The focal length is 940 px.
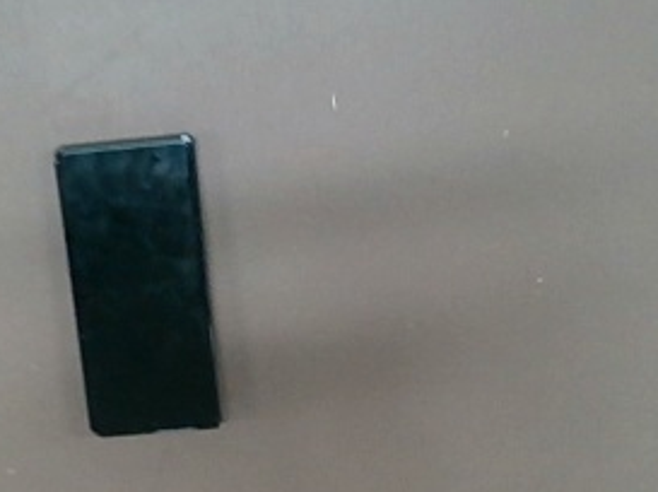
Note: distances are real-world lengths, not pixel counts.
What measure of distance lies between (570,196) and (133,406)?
25.6 centimetres

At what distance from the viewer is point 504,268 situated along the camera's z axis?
50.7 cm

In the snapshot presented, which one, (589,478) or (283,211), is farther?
(589,478)

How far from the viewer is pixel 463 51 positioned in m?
0.484

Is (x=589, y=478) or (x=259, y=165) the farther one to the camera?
(x=589, y=478)

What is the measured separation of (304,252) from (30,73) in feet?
0.550

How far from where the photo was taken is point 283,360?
0.504 metres

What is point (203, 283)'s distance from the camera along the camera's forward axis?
1.596 ft

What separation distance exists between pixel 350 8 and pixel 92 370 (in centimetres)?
22.9

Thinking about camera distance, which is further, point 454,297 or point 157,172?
point 454,297

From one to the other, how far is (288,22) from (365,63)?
0.044 metres

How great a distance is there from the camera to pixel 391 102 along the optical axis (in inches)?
19.08

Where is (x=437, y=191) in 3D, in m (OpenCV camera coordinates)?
(0.055, -0.027, 0.496)

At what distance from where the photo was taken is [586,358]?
52.1 cm

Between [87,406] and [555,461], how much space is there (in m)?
0.262

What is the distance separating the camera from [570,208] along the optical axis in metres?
0.504

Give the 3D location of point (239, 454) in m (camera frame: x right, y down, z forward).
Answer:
(-0.050, 0.116, 0.512)

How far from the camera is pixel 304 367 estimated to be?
19.94 inches

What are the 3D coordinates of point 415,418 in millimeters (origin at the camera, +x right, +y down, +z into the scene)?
(47, 95, 518)

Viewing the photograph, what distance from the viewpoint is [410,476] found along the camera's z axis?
1.719ft

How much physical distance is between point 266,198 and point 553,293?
161 millimetres
